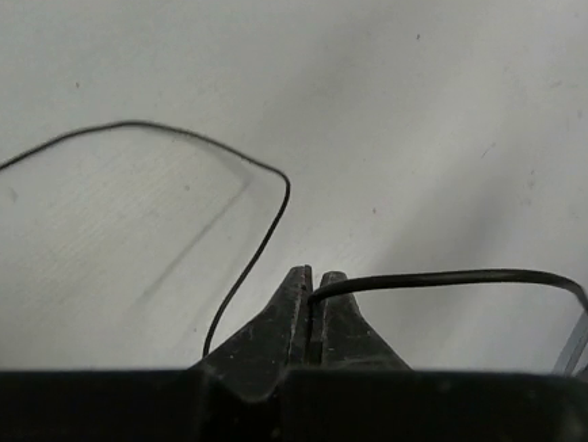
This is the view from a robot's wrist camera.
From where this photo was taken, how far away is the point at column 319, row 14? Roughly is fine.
0.38 metres
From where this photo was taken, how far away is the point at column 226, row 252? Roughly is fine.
0.32 metres
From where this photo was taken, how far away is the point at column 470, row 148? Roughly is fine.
0.41 metres
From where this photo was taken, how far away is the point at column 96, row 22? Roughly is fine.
0.32 metres
